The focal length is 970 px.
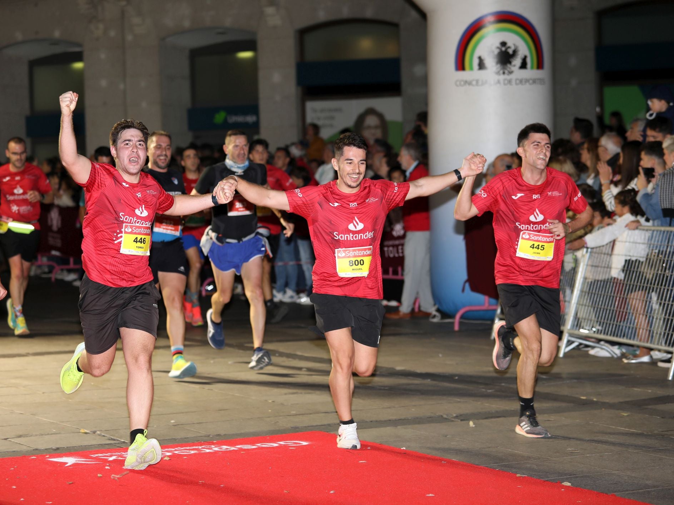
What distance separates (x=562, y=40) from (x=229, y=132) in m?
11.0

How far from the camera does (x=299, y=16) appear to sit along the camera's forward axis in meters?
20.8

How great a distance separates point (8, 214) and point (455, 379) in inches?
240

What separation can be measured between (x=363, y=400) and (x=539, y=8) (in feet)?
20.5

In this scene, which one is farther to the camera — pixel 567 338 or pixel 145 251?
pixel 567 338

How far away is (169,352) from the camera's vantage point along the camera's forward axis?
10.2 metres

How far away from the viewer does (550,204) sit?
22.3ft

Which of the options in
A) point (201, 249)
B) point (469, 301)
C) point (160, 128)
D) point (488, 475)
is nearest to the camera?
point (488, 475)

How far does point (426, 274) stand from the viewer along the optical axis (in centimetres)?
1269

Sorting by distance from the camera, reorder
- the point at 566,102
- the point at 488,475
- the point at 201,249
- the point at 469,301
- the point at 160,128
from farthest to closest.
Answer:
the point at 160,128
the point at 566,102
the point at 469,301
the point at 201,249
the point at 488,475

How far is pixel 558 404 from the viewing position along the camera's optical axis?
24.7 feet

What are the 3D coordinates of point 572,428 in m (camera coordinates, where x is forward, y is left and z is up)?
(6.71, -1.62, -1.22)

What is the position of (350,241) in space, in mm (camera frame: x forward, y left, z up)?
(6258, -86, 71)

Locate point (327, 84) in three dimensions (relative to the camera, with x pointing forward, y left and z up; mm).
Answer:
(21078, 206, 3656)

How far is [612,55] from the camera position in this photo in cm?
1848

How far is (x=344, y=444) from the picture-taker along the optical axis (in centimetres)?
607

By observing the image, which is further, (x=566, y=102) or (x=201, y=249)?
(x=566, y=102)

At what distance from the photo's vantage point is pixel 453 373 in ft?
29.2

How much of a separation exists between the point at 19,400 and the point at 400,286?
690 cm

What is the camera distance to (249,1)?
21.2m

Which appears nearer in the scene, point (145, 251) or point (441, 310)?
point (145, 251)

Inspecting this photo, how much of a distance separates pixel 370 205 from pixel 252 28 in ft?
51.6

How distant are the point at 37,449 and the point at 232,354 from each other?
403 centimetres
